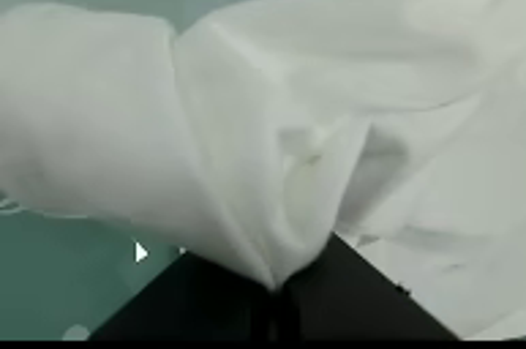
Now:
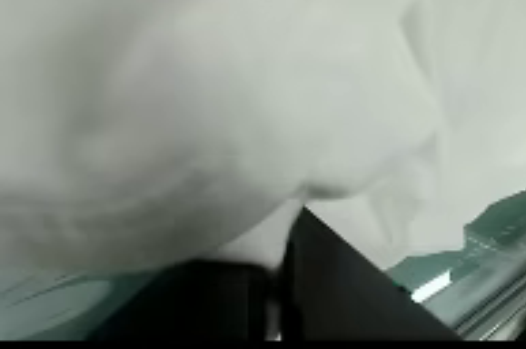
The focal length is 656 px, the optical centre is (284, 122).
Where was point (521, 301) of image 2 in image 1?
out of view
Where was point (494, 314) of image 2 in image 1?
out of view
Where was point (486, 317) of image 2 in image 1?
out of view
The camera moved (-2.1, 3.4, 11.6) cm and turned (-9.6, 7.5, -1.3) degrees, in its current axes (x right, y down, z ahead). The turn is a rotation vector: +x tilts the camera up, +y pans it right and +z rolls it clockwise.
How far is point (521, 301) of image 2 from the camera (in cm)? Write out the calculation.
Same point in image 1: out of view, so can't triangulate
Depth by eye ≈ 46.9 cm
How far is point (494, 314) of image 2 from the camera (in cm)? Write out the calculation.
Same point in image 1: out of view, so can't triangulate
Depth by eye ≈ 45.1 cm
